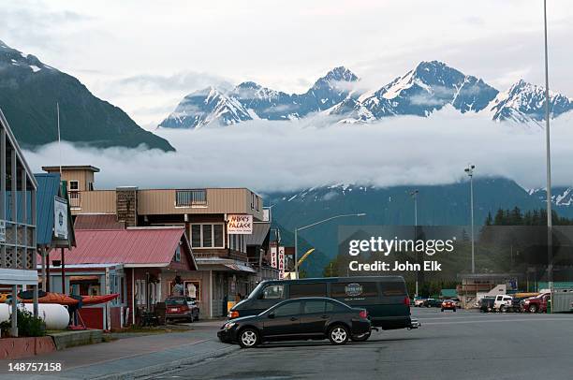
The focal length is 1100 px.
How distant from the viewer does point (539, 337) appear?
109ft

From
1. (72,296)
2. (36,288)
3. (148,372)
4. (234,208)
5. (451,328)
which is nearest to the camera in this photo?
(148,372)

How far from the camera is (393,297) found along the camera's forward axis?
35.6 m

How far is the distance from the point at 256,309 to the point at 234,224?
121 ft

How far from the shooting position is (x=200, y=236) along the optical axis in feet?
241

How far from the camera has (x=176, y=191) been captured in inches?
2923

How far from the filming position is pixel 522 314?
222 ft

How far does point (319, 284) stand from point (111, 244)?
17.7 metres

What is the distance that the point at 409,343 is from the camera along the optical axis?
1248 inches

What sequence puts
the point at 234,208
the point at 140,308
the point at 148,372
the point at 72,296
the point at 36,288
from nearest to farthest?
the point at 148,372 < the point at 36,288 < the point at 72,296 < the point at 140,308 < the point at 234,208

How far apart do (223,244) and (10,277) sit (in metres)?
46.3

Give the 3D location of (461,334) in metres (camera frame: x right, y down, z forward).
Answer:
(5.92, 4.90, 37.19)

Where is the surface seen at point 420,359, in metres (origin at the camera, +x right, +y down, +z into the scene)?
(3.00, 3.79, 24.50)

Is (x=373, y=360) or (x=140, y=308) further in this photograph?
(x=140, y=308)

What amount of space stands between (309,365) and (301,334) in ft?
26.2

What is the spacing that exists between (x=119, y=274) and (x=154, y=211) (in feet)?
90.5

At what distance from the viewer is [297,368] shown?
22.7 m

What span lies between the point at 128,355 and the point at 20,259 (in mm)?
3750

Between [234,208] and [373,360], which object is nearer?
[373,360]

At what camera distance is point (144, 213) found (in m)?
74.8

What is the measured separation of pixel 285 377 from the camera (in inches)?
804

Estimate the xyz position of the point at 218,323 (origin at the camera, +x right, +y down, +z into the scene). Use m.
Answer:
(-3.41, 6.71, 55.16)

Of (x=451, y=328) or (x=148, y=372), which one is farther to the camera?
(x=451, y=328)
